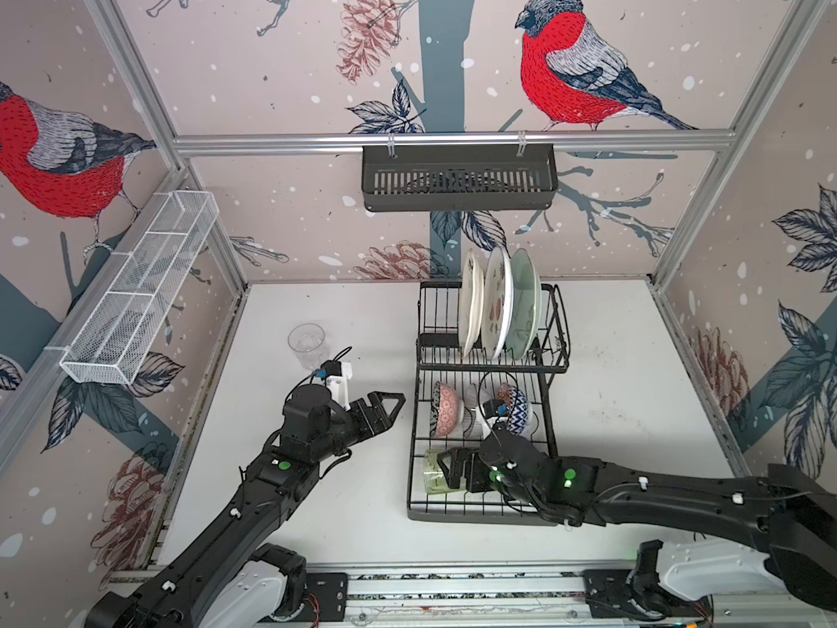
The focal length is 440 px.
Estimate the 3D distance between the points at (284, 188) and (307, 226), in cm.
10.8
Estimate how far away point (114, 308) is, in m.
0.749
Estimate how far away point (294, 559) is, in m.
0.672
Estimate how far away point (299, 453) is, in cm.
62.9
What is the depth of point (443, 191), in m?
1.072
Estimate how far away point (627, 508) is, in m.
0.526
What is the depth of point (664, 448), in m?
0.899
